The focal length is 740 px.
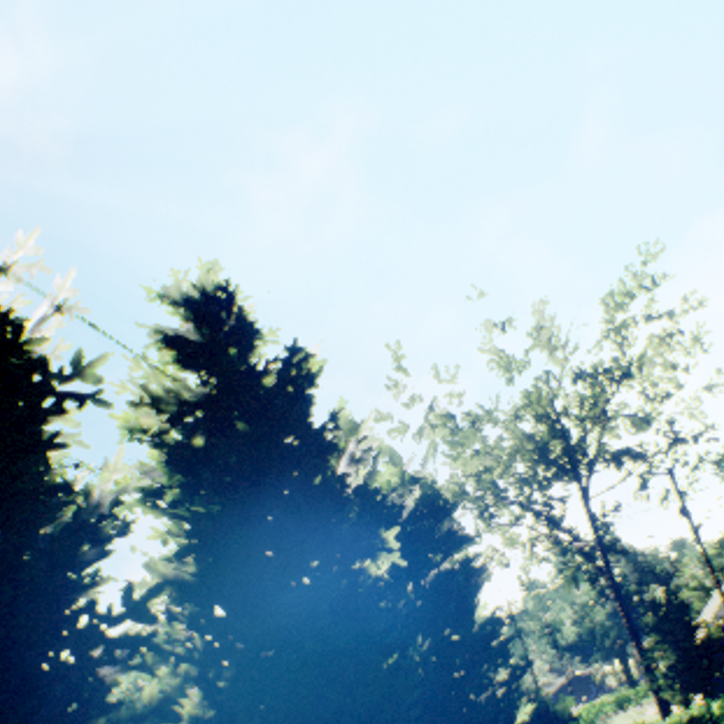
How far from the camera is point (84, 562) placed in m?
5.39

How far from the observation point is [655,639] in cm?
2888

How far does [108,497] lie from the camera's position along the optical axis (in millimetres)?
4976

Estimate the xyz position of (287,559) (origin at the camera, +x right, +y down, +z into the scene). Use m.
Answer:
(-1.06, 2.82, 10.32)

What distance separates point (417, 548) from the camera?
15.0 metres

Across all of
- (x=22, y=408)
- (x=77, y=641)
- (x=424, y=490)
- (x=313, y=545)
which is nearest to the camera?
(x=77, y=641)

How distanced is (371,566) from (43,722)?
6480 mm

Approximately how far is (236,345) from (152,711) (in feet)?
23.6

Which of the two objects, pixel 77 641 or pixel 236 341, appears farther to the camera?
pixel 236 341

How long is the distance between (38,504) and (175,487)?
18.4ft

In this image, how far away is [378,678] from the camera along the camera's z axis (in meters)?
8.20

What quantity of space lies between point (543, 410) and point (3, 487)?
33.0 m

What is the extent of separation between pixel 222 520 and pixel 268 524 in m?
1.00

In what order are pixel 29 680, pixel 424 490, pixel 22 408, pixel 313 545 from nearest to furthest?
1. pixel 29 680
2. pixel 22 408
3. pixel 313 545
4. pixel 424 490

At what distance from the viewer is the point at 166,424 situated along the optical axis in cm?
1084

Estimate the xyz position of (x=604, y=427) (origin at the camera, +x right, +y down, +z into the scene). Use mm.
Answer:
(12378, 3378, 37442)

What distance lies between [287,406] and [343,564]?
97.7 inches

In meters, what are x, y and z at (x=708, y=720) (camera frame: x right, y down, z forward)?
(15.64, 16.05, 30.42)

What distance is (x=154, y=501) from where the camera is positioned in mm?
9987

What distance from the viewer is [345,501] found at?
9778 millimetres

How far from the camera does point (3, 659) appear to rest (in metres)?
3.93

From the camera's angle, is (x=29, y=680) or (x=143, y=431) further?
(x=143, y=431)

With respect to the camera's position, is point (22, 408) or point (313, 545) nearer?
point (22, 408)
